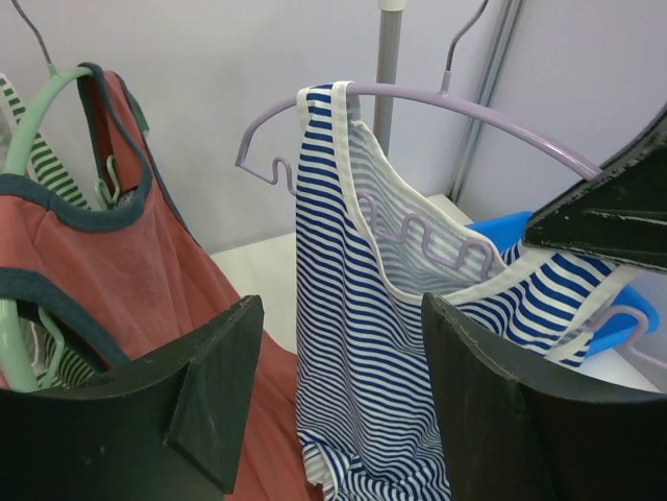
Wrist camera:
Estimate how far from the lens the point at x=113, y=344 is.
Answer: around 290 millimetres
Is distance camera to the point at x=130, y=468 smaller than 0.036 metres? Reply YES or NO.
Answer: NO
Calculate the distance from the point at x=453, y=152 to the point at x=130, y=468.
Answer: around 1039 millimetres
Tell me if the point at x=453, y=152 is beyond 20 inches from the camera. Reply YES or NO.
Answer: YES
